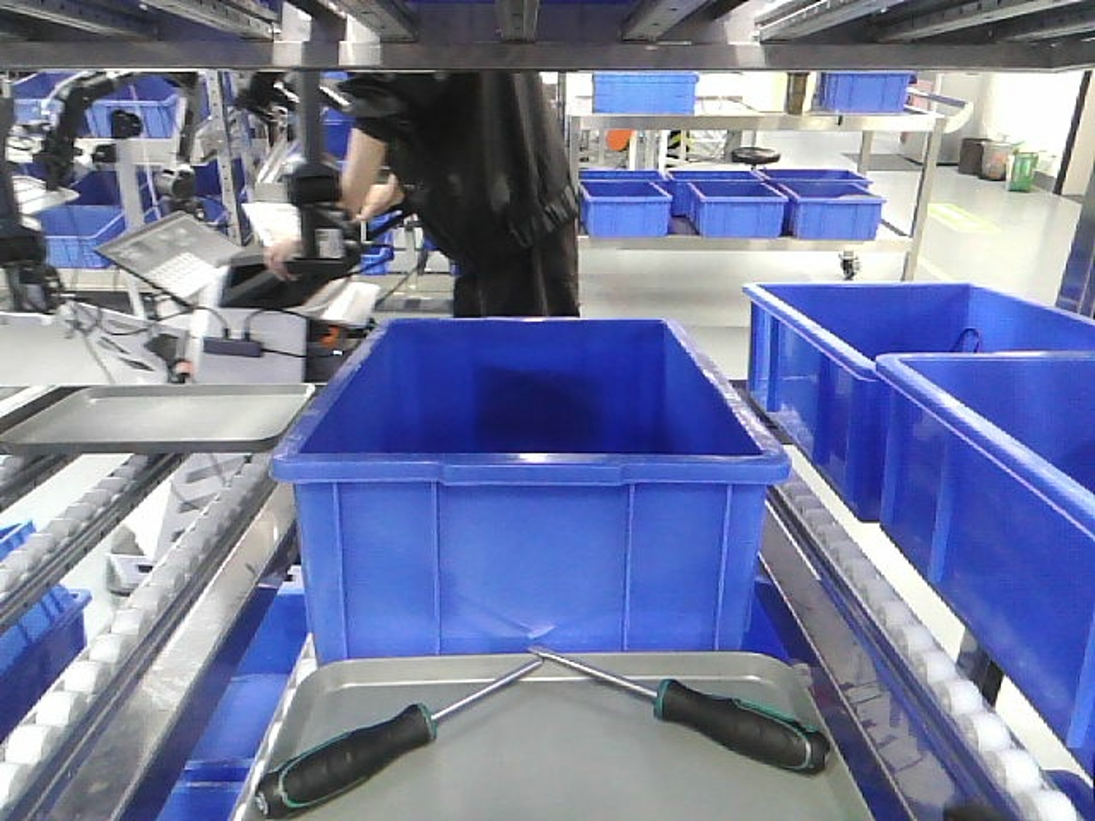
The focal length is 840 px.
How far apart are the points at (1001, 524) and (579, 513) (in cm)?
30.9
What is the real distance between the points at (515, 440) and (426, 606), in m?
0.448
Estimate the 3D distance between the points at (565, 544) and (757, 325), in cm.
71.0
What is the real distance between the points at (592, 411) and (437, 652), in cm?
47.8
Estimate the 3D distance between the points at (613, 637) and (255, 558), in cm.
33.9
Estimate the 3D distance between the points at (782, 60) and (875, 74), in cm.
12.8
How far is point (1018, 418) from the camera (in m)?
0.799
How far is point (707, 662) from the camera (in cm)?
61.2
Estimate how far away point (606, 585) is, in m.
0.608
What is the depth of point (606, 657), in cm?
61.1
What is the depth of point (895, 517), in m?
0.791
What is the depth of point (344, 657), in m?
0.614
